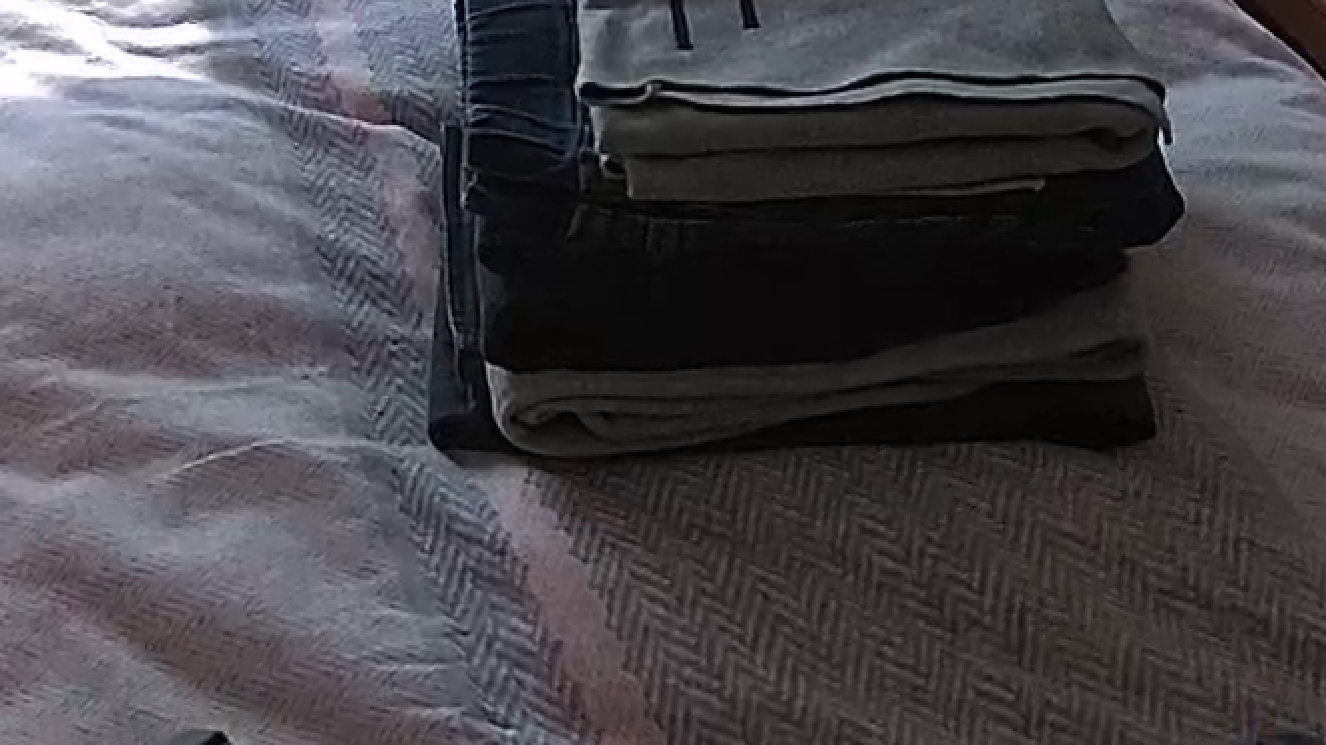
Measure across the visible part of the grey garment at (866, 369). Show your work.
Real span ≈ 27.5 cm
Edge pixels: (497, 419), (1142, 332)
Span in the image = √((1142 − 497)² + (419 − 332)²) = 651 px
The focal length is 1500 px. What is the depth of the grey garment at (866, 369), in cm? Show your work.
Distance from the camera = focal length × real span / span in the image = 1500 × 27.5 / 651 = 63.4 cm
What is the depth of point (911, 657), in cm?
56.5
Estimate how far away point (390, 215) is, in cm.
72.8
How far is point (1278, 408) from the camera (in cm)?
65.3
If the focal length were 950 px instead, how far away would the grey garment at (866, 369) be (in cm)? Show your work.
Distance from the camera = focal length × real span / span in the image = 950 × 27.5 / 651 = 40.1 cm
